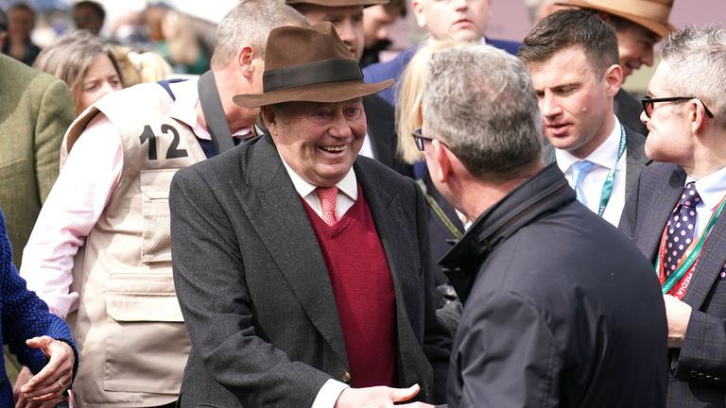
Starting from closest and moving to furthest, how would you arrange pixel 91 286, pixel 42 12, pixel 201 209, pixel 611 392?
pixel 611 392 < pixel 201 209 < pixel 91 286 < pixel 42 12

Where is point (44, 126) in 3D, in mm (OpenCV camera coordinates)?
(-1416, -347, 9451)

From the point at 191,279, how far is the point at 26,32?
1483cm

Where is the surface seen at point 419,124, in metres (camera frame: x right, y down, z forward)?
(0.28, -0.39, 10.39)

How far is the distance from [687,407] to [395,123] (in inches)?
165

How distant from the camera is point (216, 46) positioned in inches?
341

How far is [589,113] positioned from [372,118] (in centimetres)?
259

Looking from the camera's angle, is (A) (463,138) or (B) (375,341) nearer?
(A) (463,138)

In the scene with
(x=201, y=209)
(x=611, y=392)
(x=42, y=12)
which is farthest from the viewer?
(x=42, y=12)

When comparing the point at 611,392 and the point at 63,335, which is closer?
the point at 611,392

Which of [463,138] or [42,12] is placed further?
[42,12]

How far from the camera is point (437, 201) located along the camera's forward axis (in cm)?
997

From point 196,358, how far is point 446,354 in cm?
101

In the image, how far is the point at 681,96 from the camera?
7.31m

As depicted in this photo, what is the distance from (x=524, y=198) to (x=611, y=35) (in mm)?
3827

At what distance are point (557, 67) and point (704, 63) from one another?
1577 mm

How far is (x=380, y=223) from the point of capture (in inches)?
281

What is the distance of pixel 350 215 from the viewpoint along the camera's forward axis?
7099 mm

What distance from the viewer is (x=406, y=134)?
1049cm

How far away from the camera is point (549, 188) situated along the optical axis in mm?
5407

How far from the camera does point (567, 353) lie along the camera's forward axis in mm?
5015

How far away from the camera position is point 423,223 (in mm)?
7526

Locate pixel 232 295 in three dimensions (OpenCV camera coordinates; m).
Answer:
(-0.40, 0.28, 6.56)
